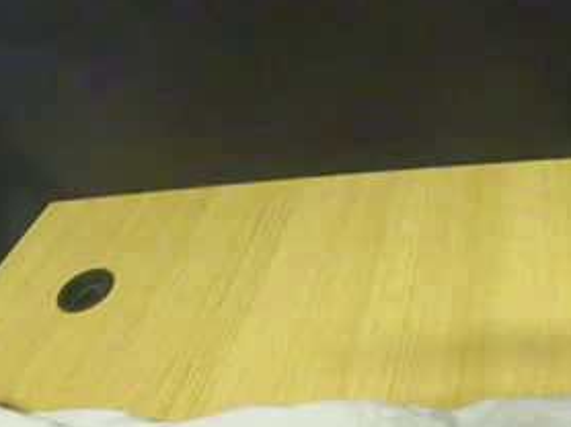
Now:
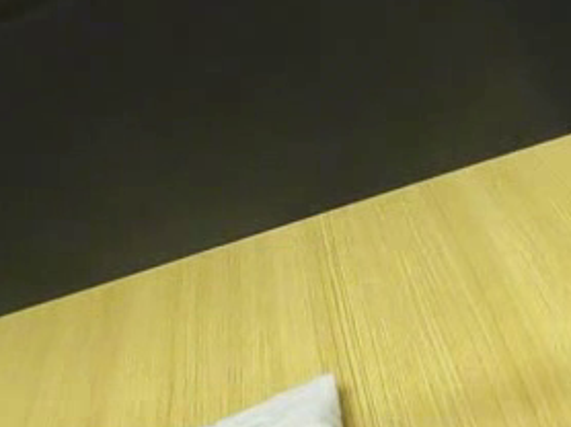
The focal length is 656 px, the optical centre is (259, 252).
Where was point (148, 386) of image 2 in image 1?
[560, 315]
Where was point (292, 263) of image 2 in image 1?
out of view
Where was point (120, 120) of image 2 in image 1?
out of view
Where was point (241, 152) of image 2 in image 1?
out of view
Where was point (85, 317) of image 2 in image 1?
[446, 204]
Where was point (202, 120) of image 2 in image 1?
out of view
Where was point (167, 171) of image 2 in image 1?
out of view
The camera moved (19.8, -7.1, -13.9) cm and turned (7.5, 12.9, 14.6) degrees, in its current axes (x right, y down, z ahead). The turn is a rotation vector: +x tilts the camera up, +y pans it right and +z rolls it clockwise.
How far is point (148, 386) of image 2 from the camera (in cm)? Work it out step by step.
Same point in image 1: (560, 315)
Lens distortion: too large to triangulate
Depth ≈ 52.8 cm
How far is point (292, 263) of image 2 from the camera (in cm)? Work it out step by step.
Same point in image 1: out of view, so can't triangulate
Depth ≈ 58.4 cm
